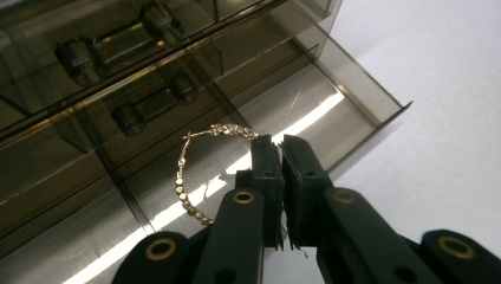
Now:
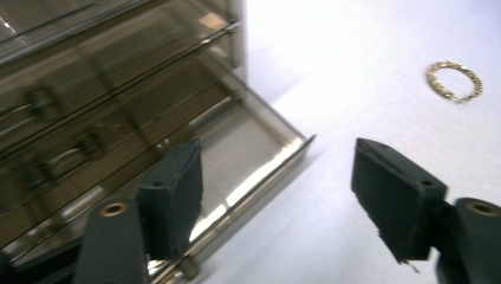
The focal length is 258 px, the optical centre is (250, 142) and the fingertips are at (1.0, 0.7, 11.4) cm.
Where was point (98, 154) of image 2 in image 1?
[189, 97]
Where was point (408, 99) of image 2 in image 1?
[493, 74]
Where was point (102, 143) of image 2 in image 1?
[195, 86]
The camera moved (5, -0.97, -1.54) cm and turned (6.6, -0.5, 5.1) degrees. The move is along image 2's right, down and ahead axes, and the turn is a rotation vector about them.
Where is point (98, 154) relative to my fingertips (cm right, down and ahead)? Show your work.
Match in image 1: (189, 97)
Lens distortion: small
With the camera's turn undone = (189, 97) rotated by (-6.6, 0.5, -5.1) degrees = (190, 133)
Shift in x = 190 - 98 = 92 px
Pixels from centre = 190 - 250 = -60 px
Depth = (focal length · move right - pixels from centre · move ahead) / shift = (258 · 5 - (-60) · (-1.54)) / 92 = (1290 - 92.4) / 92 = 1197.6 / 92 = 13.0 cm
Right of the camera = (x - centre x) · depth / focal length = (98 - 250) · 13.0 / 258 = -7.7 cm
Down from the camera = (y - centre y) · depth / focal length = (154 - 142) · 13.0 / 258 = 0.6 cm
Offset = (right, down, depth) - fingertips = (-7.7, 0.6, 13.0) - (1.0, 0.7, 11.4) = (-8.7, -0.1, 1.6) cm
Is that point where the fingertips would close? no
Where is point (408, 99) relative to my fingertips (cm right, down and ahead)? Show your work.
Match in image 1: (493, 74)
Lens distortion: small
With the camera's turn undone = (493, 74) rotated by (-6.6, 0.5, -5.1) degrees = (485, 84)
Shift in x = 485 - 408 = 77 px
Pixels from centre = 485 - 250 = 235 px
Depth = (focal length · move right - pixels from centre · move ahead) / shift = (258 · 5 - 235 · (-1.54)) / 77 = (1290 - (-361.9)) / 77 = 1651.9 / 77 = 21.5 cm
Right of the camera = (x - centre x) · depth / focal length = (408 - 250) · 21.5 / 258 = 13.2 cm
Down from the camera = (y - centre y) · depth / focal length = (99 - 142) · 21.5 / 258 = -3.6 cm
Offset = (right, down, depth) - fingertips = (13.2, -3.6, 21.5) - (1.0, 0.7, 11.4) = (12.2, -4.3, 10.1) cm
Is that point where the fingertips would close? no
